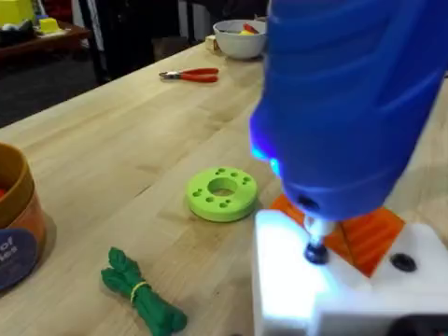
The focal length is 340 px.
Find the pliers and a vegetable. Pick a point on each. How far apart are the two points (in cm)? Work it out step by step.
Pliers: pixel (188, 76), depth ≈ 75.6 cm
Vegetable: pixel (143, 291), depth ≈ 29.7 cm
Offset in the image plane ≈ 31.9 cm
Depth offset = 75.6 − 29.7 = 45.9 cm
Distance = √(offset in the image plane² + depth offset²) = √(31.9² + 45.9²) = 55.9 cm
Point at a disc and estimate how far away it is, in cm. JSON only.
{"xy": [222, 194], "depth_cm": 43.8}
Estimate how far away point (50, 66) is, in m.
3.421
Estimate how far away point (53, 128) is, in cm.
57.6
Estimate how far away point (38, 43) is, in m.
1.331
